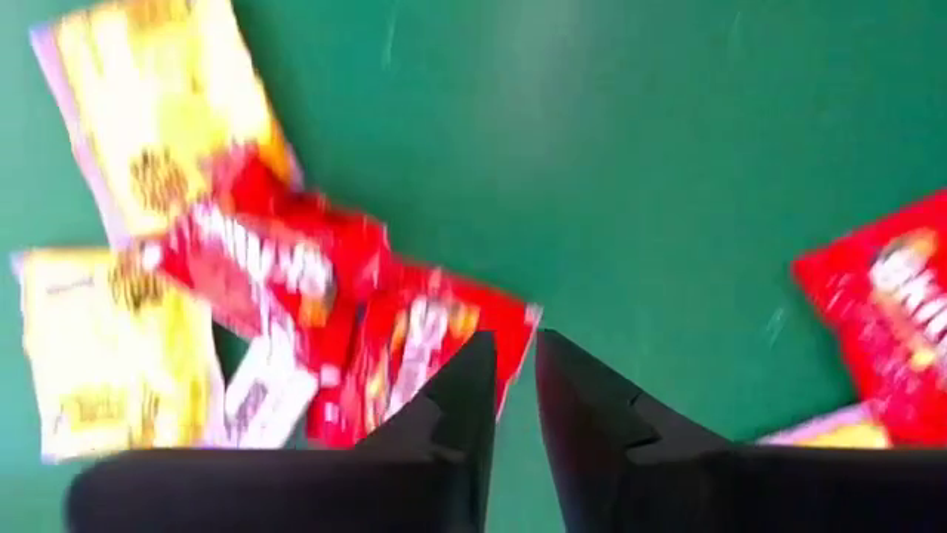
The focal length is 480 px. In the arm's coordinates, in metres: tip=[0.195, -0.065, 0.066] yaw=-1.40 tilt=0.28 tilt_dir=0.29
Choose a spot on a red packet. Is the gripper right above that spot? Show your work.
Red packet: pixel (873, 280)
Spot straight below the gripper: (510, 309)
Error right in the image: about 0.134 m
Error up in the image: about 0.011 m
Image right, in the arm's axes = (cos(yaw), sin(yaw)) = (cos(-1.40), sin(-1.40)) = (0.170, -0.985)
Image up, in the arm's axes = (-sin(yaw), cos(yaw)) = (0.985, 0.170)
Move = error right * image right + error up * image up = 0.134 * (0.170, -0.985) + 0.011 * (0.985, 0.170) = (0.034, -0.130) m
Goal = tip + move = (0.195, -0.065) + (0.034, -0.130) = (0.229, -0.195) m
Distance to move = sqrt(0.034^2 + (-0.130)^2) = 0.134 m
Lined up (within 0.02 m)? 0.134 >= 0.02, so no
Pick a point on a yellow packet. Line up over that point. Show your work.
Yellow packet: pixel (153, 80)
Spot straight below the gripper: (510, 309)
Error right in the image: about -0.134 m
Error up in the image: about 0.086 m
Image right, in the arm's axes = (cos(yaw), sin(yaw)) = (cos(-1.40), sin(-1.40)) = (0.170, -0.985)
Image up, in the arm's axes = (-sin(yaw), cos(yaw)) = (0.985, 0.170)
Move = error right * image right + error up * image up = -0.134 * (0.170, -0.985) + 0.086 * (0.985, 0.170) = (0.062, 0.147) m
Goal = tip + move = (0.195, -0.065) + (0.062, 0.147) = (0.257, 0.082) m
Distance to move = sqrt(0.062^2 + 0.147^2) = 0.160 m
Already lined up (within 0.02 m)? 0.160 >= 0.02, so no
